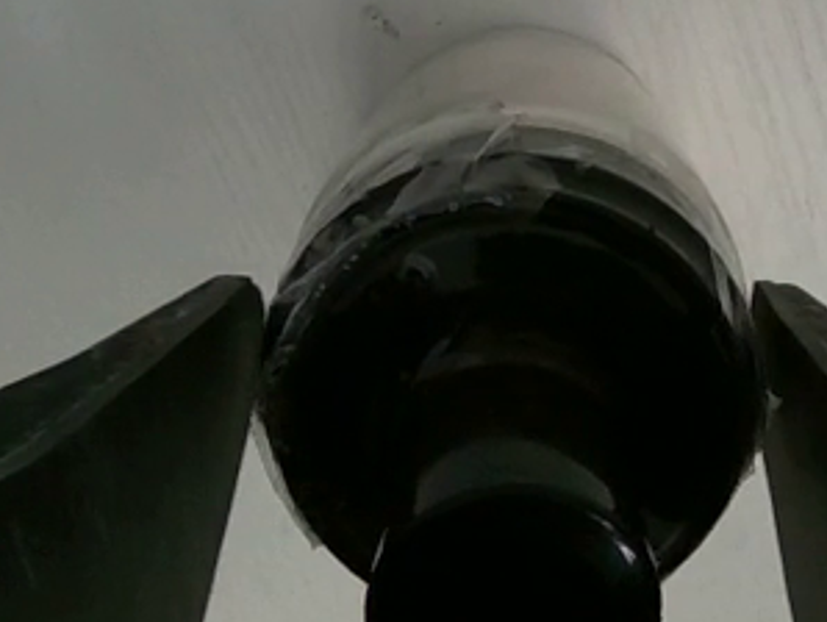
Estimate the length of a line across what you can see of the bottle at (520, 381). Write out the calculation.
Actual size ≈ 5.7 cm
Edge pixels: (293, 507), (735, 263)
Size in the image = √((735 - 293)² + (507 - 263)²) = 505 px
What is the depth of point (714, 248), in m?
0.125
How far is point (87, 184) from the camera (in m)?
0.225
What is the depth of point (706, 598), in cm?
25.2
